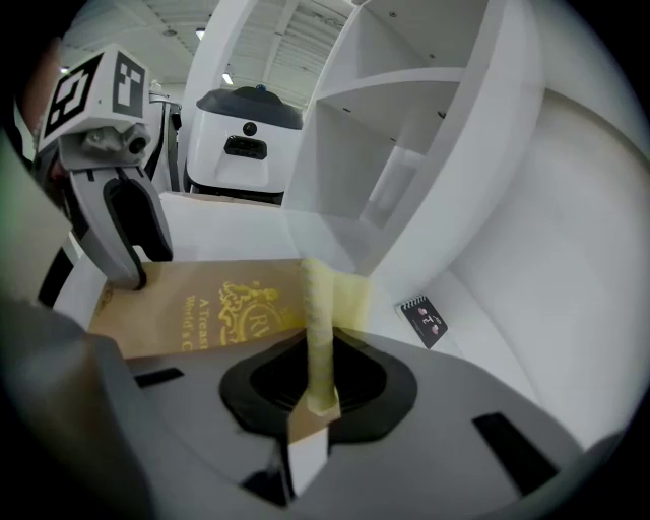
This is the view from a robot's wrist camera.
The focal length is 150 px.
How much farther from the camera is the notepad at pixel (425, 319) than the spot at pixel (392, 225) in centimetres? 12.2
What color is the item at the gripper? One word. Yellow
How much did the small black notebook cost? The photo can't show what the notebook cost, so I can't tell.
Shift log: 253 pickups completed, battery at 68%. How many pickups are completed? The log says 253 pickups are completed.
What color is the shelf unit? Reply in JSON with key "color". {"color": "white"}
